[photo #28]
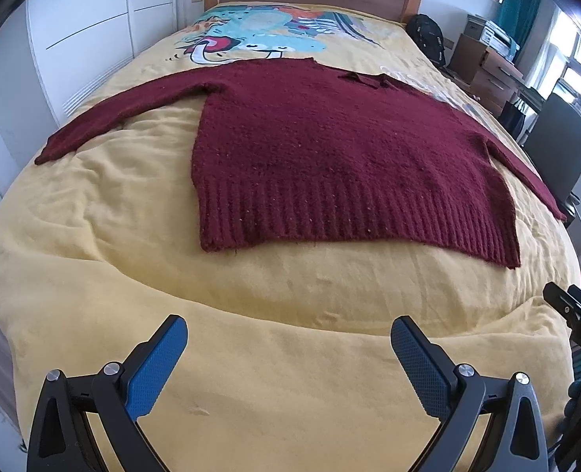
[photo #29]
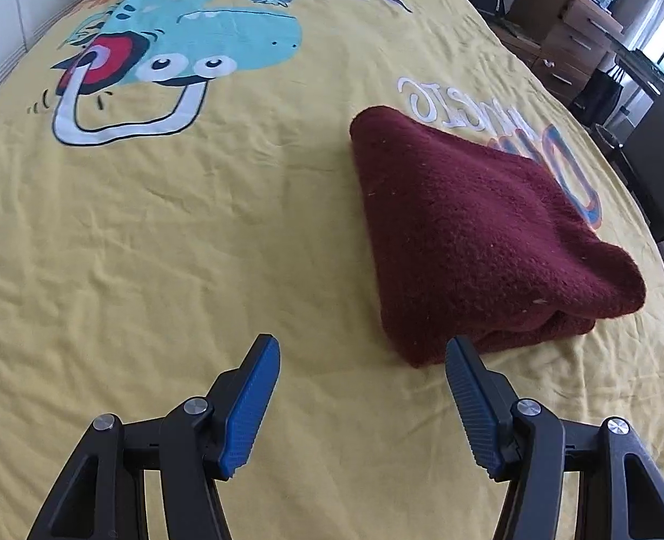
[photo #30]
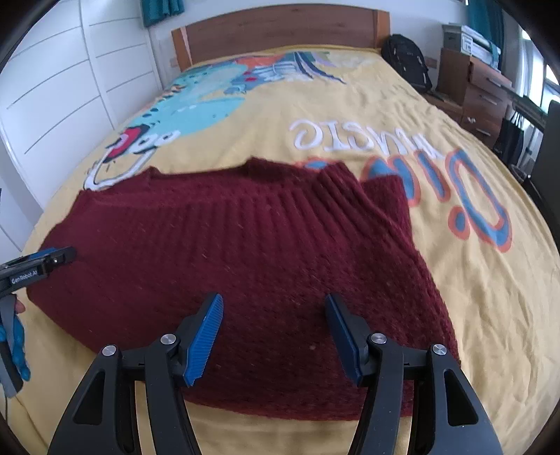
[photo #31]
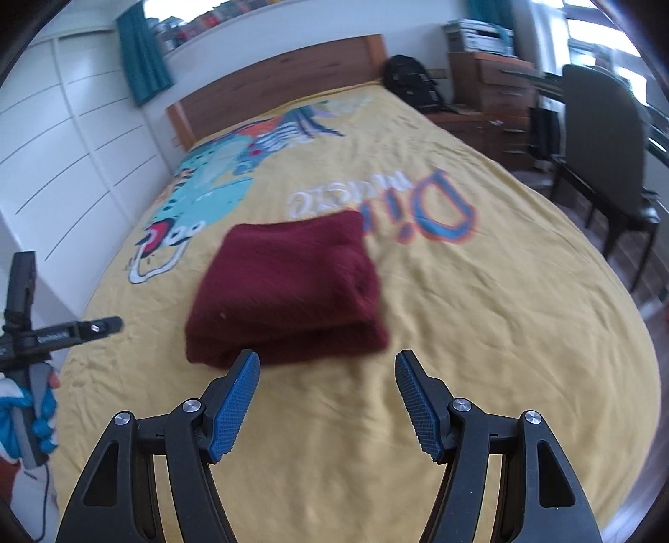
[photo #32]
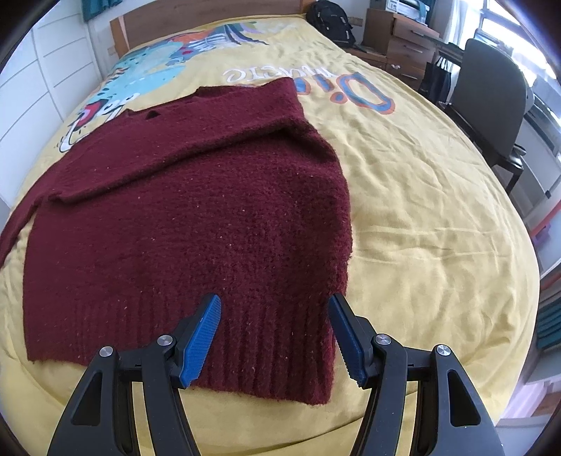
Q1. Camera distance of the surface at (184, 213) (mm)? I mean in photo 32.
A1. roughly 189 mm

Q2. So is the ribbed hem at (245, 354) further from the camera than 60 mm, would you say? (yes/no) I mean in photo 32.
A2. yes

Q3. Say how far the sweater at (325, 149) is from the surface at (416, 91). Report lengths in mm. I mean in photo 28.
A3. roughly 376 mm

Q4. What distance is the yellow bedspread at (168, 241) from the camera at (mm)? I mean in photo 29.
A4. roughly 264 mm

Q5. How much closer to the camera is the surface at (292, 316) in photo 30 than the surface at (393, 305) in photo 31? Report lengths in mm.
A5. 185 mm

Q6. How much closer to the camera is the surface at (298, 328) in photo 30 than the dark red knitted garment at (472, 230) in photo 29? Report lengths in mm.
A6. 120 mm

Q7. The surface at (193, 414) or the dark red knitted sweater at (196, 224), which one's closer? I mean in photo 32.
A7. the surface at (193, 414)

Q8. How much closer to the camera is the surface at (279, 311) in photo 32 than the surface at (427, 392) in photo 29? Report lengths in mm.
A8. 93 mm

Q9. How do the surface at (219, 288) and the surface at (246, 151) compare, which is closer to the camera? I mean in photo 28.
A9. the surface at (219, 288)

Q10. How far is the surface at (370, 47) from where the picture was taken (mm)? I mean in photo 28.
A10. roughly 739 mm

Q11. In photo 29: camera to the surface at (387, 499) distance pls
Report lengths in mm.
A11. roughly 203 mm

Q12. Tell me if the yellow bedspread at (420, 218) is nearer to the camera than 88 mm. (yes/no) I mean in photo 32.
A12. no

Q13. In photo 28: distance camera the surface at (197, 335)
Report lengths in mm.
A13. roughly 155 mm

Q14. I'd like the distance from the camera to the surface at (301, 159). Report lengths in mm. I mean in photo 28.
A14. roughly 260 mm

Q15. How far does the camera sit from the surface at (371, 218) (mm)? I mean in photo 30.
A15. roughly 158 mm

